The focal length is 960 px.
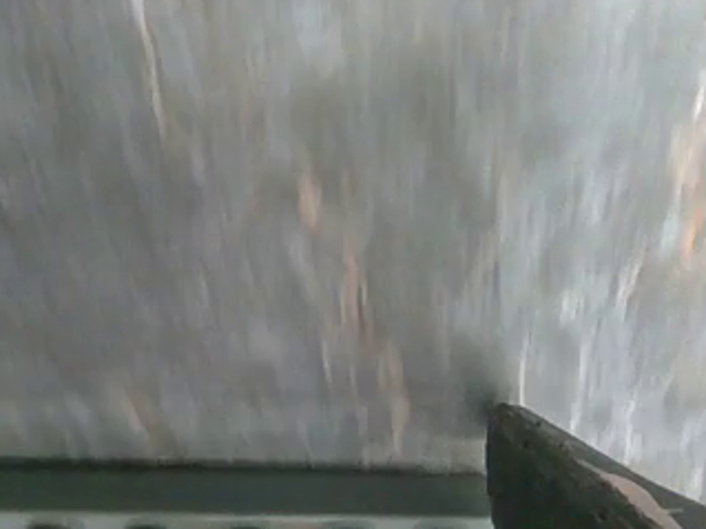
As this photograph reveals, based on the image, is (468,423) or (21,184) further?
(468,423)

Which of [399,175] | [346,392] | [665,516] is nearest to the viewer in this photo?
[665,516]

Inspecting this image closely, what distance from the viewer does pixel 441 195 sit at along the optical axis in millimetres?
124

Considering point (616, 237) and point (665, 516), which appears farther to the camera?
point (616, 237)

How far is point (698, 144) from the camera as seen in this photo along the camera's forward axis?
4.89 inches

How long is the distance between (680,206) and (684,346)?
2.6cm

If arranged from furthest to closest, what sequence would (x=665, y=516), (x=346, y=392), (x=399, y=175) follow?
(x=346, y=392) → (x=399, y=175) → (x=665, y=516)

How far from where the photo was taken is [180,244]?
0.403 feet

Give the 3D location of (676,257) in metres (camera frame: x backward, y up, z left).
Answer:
(-0.136, 0.001, -0.043)

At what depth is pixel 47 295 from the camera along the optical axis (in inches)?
4.93

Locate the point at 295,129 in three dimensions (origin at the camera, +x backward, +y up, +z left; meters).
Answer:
(-0.115, 0.016, 0.007)

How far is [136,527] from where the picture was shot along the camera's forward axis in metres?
0.15

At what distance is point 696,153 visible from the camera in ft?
0.41

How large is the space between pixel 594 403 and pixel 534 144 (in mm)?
50

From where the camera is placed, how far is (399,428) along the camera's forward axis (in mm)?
150

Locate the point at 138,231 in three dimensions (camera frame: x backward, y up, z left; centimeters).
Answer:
(-12.1, 0.4, 2.8)

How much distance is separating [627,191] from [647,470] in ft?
0.19

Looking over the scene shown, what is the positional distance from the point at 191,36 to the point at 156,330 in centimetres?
4.4

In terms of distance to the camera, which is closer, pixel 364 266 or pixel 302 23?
pixel 302 23

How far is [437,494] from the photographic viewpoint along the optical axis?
0.16m

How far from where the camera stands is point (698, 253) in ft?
0.44

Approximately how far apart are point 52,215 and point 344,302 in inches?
1.62
